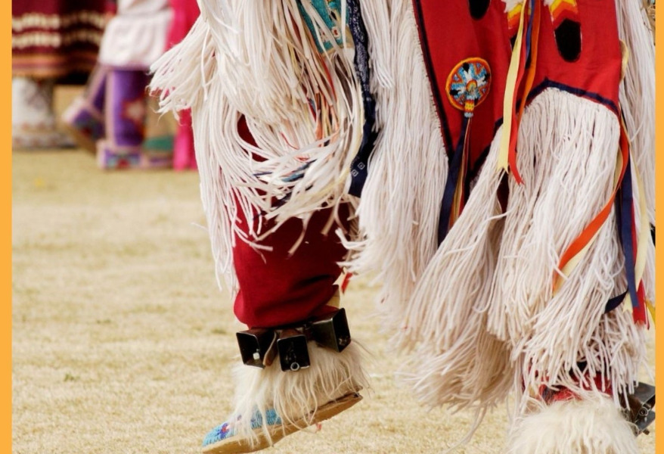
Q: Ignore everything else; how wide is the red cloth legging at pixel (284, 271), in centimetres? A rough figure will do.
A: Roughly 18 cm.
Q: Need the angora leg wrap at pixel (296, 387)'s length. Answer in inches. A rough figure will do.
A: Maybe 8 in.
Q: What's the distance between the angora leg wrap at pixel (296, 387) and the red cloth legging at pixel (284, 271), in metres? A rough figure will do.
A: I get 0.17 m.
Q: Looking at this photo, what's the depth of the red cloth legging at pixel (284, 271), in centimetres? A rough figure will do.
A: Close to 242 cm.
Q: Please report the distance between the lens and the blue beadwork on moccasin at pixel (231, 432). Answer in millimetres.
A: About 2496 mm.
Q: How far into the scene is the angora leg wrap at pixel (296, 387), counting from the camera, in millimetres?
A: I'd say 2460 mm.
